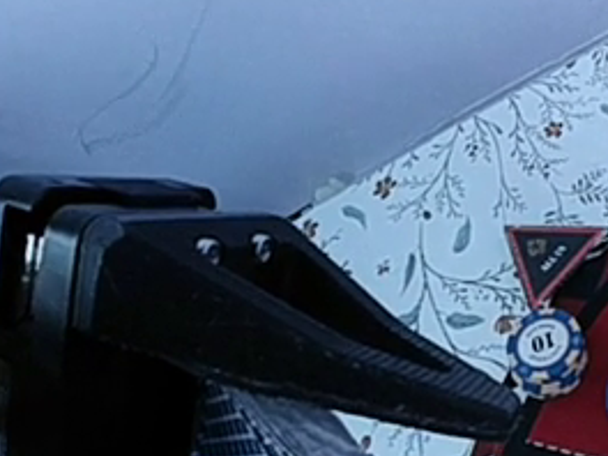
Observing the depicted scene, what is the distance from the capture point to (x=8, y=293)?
0.471 feet

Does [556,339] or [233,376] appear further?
[556,339]

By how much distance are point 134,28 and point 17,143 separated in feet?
0.425

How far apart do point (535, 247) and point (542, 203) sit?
1.58 inches

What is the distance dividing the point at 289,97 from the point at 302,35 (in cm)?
5.2

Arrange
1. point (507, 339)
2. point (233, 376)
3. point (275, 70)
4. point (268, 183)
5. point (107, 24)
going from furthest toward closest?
point (268, 183)
point (275, 70)
point (107, 24)
point (507, 339)
point (233, 376)

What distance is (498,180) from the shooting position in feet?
1.597

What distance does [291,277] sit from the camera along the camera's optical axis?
0.549 ft

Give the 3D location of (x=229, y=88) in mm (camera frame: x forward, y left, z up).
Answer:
(570, 55, 102)

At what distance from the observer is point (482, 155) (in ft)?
1.667

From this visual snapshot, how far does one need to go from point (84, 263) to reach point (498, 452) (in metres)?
0.299

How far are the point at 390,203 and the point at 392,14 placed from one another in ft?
0.454

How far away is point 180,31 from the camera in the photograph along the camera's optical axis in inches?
21.01

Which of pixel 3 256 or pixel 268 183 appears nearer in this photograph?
pixel 3 256

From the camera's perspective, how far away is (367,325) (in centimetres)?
15.7

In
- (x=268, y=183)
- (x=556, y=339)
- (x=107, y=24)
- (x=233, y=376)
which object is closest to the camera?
(x=233, y=376)

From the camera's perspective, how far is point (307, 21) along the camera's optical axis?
0.543 meters

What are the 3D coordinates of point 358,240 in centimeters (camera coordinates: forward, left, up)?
(52.5, -3.6, -0.9)

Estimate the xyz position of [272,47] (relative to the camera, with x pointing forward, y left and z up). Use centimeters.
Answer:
(55.3, 2.3, 12.9)

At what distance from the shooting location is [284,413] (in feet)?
0.417

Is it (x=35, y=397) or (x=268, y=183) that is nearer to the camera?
(x=35, y=397)

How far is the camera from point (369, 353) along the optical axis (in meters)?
0.135

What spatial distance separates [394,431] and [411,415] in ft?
0.993
